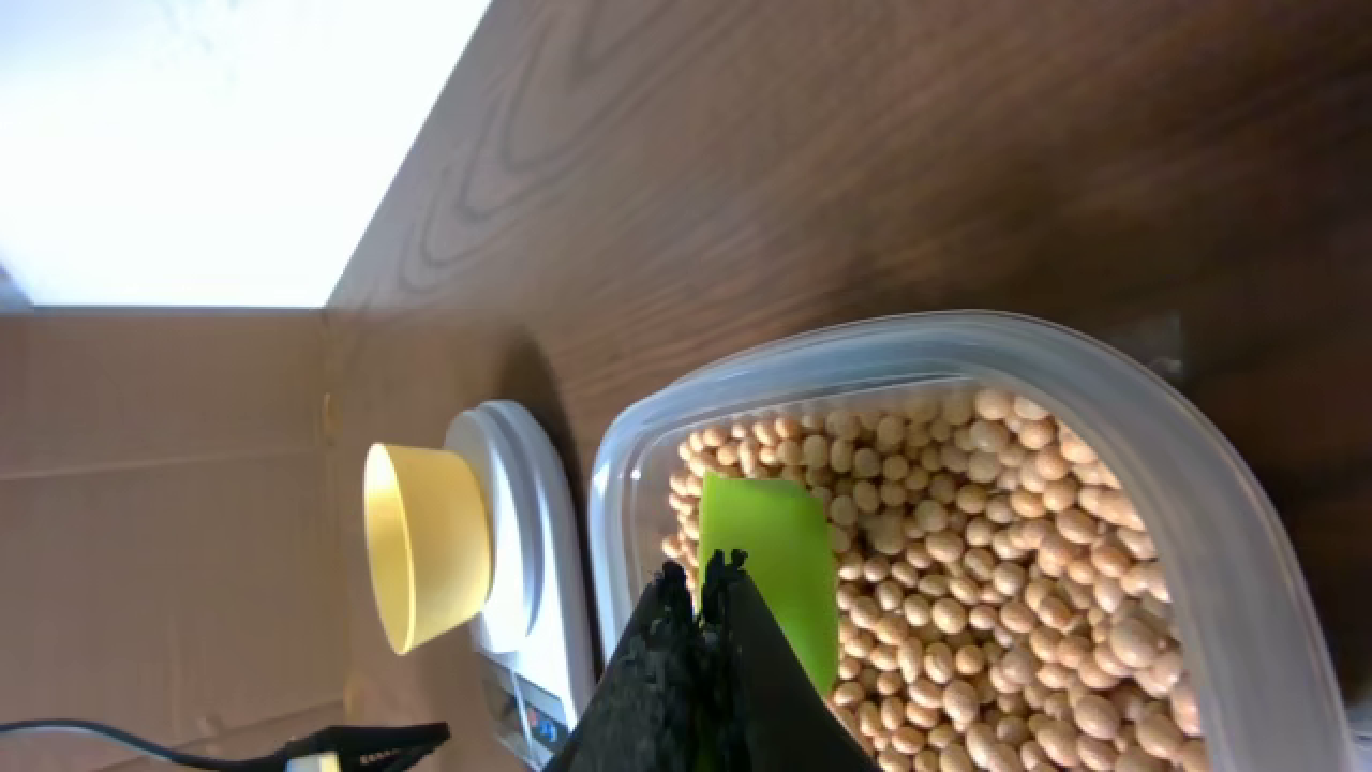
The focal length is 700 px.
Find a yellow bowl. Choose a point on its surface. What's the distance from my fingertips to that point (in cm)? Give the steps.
Where the fingertips would meet: at (678, 637), depth ≈ 9.5 cm
Yellow bowl: at (425, 505), depth ≈ 36.1 cm
Ahead = object depth - fingertip depth = 36.1 - 9.5 = 26.6 cm
Right of the fingertips ≈ -13.2 cm
Down from the fingertips ≈ 2.9 cm
Straight-line distance = √(ahead² + right² + down²) = √(26.6² + (-13.2)² + 2.9²) = 29.8 cm
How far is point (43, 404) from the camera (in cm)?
89.5
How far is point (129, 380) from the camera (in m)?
0.946
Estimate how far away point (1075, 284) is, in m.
0.160
